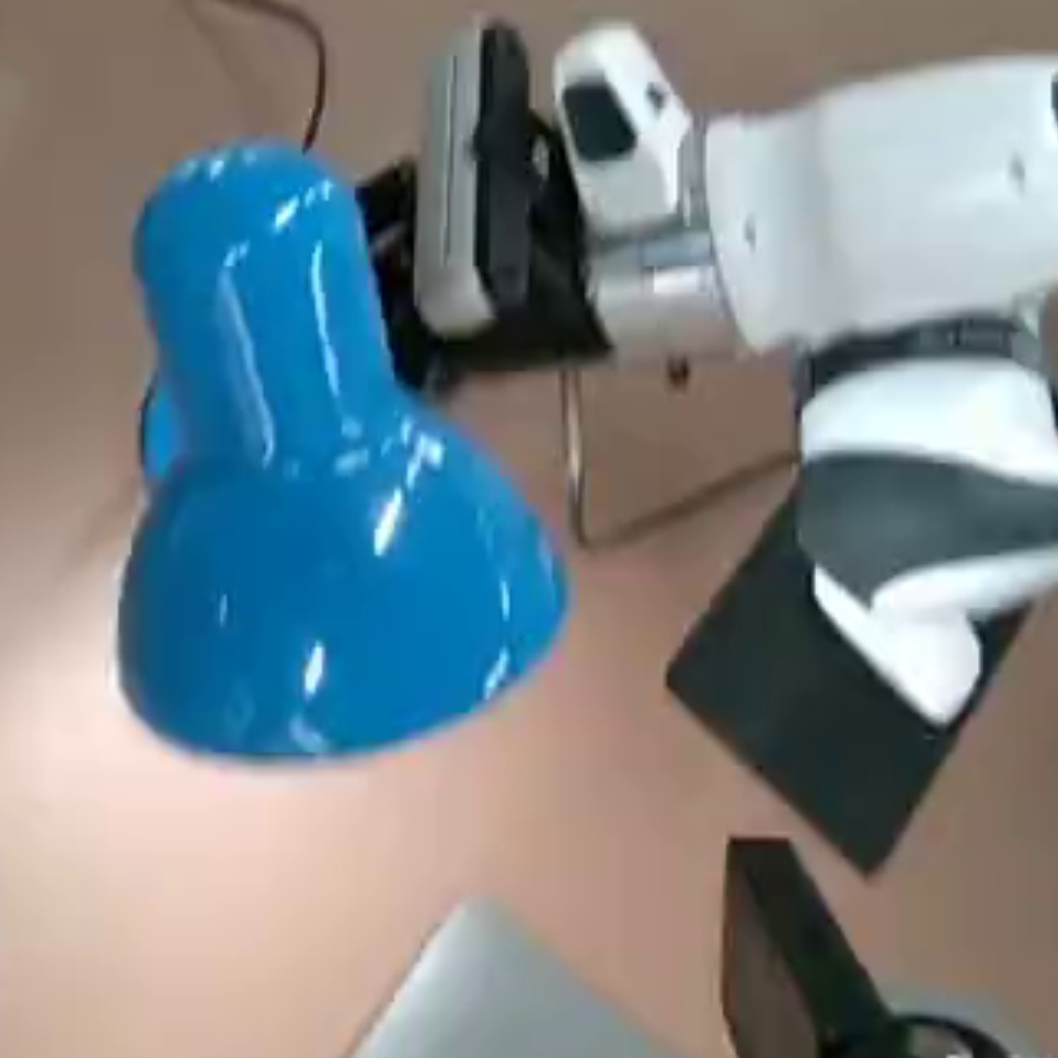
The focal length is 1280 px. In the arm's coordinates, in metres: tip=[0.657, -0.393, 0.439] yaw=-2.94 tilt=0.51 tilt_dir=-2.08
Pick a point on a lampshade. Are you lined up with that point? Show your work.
Lampshade: at (320, 520)
Where the gripper would land: (85, 790)
Gap right in the image ~ 0.018 m
Gap up in the image ~ 0.061 m
Image right, in the arm's axes = (cos(yaw), sin(yaw)) = (cos(-2.94), sin(-2.94)) = (-0.980, -0.200)
Image up, in the arm's axes = (-sin(yaw), cos(yaw)) = (0.200, -0.980)
Move = gap right * image right + gap up * image up = 0.018 * (-0.980, -0.200) + 0.061 * (0.200, -0.980) = (-0.005, -0.063) m
New position = tip + move = (0.657, -0.393) + (-0.005, -0.063) = (0.652, -0.456) m
Length of the move = sqrt((-0.005)**2 + (-0.063)**2) = 0.063 m
Lined up (within 0.02 m)? 0.063 >= 0.02, so no
